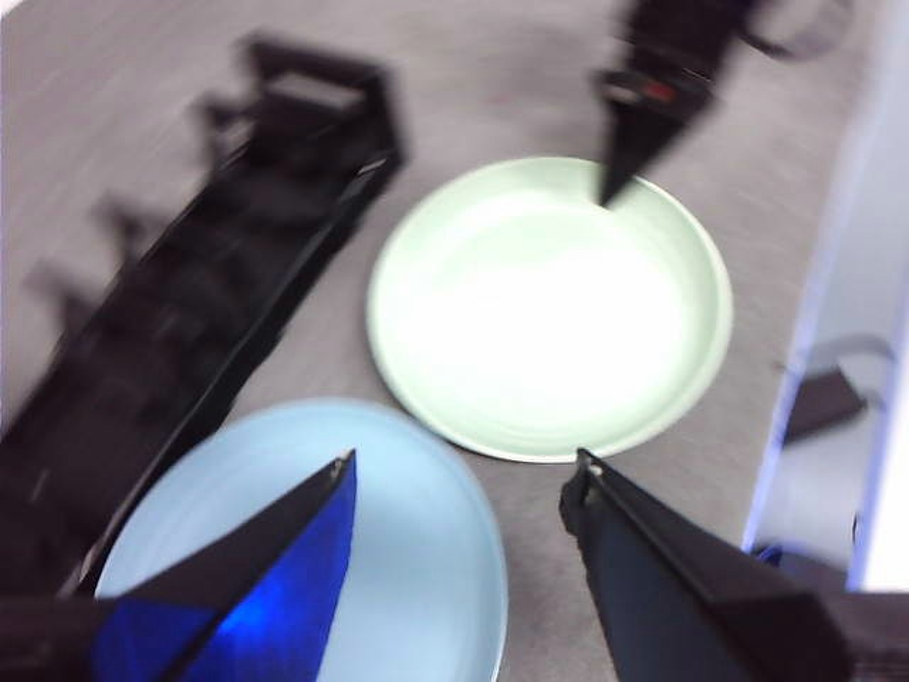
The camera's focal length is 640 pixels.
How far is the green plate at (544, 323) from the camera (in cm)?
37.7
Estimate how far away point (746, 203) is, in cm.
42.0
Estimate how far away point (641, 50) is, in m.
0.366
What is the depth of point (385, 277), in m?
0.400
